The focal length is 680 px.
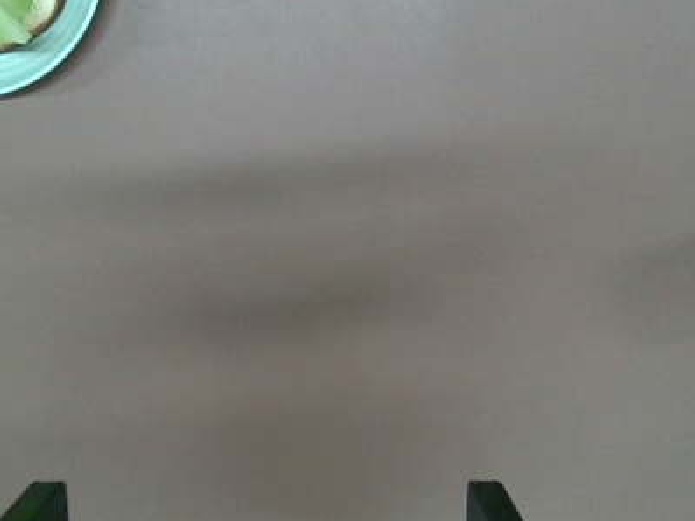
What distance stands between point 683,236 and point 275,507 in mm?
392

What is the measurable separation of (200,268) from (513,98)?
258 millimetres

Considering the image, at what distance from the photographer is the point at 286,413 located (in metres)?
0.547

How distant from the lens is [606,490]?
0.594 metres

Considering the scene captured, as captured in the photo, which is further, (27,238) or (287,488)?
(287,488)

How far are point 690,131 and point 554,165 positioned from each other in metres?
0.102

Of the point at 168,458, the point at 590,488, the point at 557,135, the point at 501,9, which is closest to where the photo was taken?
the point at 501,9

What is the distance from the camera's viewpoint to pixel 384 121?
48.1 cm

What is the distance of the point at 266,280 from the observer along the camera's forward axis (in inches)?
20.09

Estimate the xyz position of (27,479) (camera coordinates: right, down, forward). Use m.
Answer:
(-0.264, 0.181, 0.547)

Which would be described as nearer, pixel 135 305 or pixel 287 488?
pixel 135 305

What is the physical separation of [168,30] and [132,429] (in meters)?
0.310

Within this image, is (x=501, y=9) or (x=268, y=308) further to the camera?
(x=268, y=308)

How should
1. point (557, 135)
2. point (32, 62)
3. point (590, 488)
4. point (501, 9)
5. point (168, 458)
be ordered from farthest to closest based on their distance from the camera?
1. point (590, 488)
2. point (168, 458)
3. point (557, 135)
4. point (501, 9)
5. point (32, 62)

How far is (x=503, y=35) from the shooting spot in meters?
0.470

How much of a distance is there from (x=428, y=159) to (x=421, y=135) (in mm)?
19

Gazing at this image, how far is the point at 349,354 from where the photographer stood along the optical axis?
534 millimetres

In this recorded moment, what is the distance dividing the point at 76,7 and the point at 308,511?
431mm

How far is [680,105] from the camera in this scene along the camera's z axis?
1.626ft

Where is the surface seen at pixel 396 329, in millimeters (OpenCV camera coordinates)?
(37, 53, 531)

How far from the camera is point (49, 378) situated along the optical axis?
521mm

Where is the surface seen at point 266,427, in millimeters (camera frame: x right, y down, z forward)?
(-66, 135, 549)

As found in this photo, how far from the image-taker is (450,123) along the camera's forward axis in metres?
0.485
